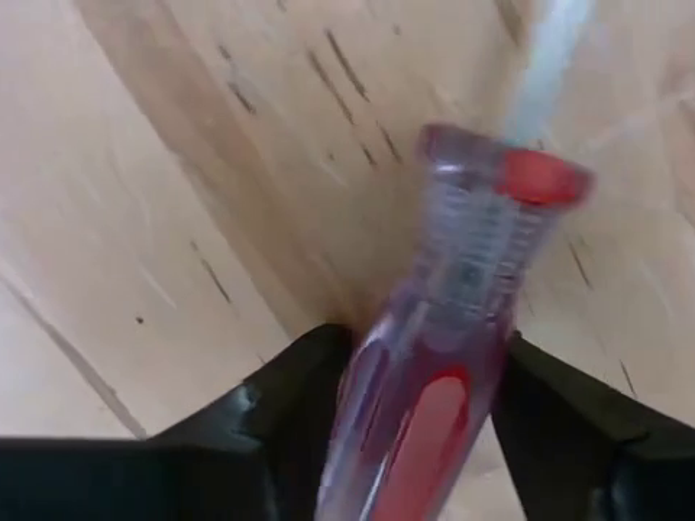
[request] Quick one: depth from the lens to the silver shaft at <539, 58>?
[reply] Depth: 8.2 centimetres.
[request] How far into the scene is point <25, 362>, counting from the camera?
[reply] Roughly 10.2 centimetres.
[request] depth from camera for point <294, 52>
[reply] Roughly 8.1 centimetres from the viewpoint.
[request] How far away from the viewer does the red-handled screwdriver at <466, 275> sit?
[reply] 8.4 centimetres, roughly.
